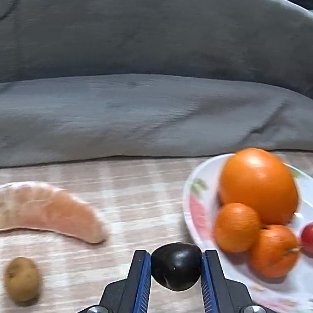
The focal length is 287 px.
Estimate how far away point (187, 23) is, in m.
0.272
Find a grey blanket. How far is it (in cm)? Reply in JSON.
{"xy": [88, 61], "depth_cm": 26.2}
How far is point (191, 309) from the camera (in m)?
0.191
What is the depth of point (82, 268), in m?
0.193
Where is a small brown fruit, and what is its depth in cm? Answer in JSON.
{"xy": [22, 279], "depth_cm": 15.0}
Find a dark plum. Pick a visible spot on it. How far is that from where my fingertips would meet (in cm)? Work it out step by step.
Where the fingertips would meet: pixel (175, 259), depth ≈ 13.1 cm
Dark plum: pixel (175, 265), depth ≈ 11.6 cm
Forward = object depth - fingertip depth = 11.6 - 13.1 = -1.5 cm
Right of the fingertips ≈ 0.0 cm
Down from the fingertips ≈ -0.1 cm
Total distance = √(forward² + right² + down²) = √((-1.5)² + 0.0² + (-0.1)²) = 1.5 cm
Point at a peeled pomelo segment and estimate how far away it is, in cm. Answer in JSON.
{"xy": [39, 212], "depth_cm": 20.2}
